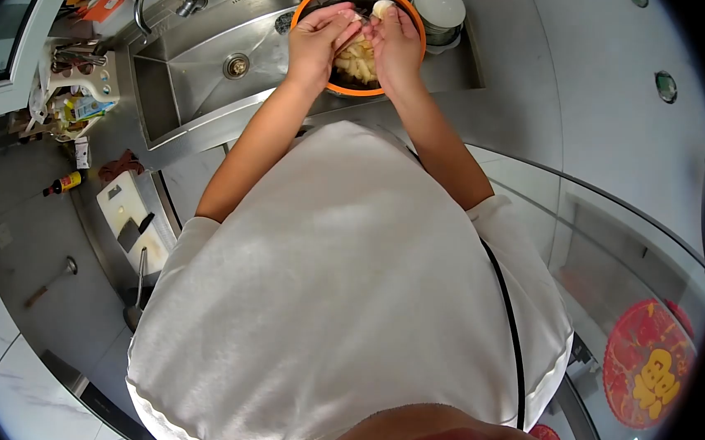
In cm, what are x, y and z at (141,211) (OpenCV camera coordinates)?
(-76.7, -2.9, 69.8)

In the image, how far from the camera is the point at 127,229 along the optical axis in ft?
2.365

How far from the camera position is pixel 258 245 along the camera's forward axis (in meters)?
0.223

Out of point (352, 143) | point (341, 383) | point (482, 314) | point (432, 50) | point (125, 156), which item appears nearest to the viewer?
point (341, 383)

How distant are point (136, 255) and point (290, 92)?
0.969m

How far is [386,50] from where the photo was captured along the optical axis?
0.287 m

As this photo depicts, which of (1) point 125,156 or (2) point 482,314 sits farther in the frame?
(1) point 125,156

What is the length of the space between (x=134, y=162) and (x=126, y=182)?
114mm

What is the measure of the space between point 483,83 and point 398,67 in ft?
1.533

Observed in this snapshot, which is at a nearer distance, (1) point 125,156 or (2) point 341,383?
(2) point 341,383

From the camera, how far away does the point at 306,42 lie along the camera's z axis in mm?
280

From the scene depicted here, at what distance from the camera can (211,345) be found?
16.3 cm

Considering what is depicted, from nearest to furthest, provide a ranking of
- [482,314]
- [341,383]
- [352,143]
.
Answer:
[341,383]
[482,314]
[352,143]

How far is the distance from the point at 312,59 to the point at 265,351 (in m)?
0.334

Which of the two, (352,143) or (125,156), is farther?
(125,156)

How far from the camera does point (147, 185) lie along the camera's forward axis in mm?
675

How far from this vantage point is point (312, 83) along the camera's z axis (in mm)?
301

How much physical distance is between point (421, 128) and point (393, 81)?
0.077 m

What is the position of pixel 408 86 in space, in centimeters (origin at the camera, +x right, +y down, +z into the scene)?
(8.0, -18.2, 30.9)

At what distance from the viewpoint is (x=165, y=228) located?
0.749 m

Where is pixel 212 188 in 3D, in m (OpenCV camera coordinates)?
(-0.203, -0.045, 0.330)

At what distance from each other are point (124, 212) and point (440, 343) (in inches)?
43.03

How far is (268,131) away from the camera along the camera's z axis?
0.313m
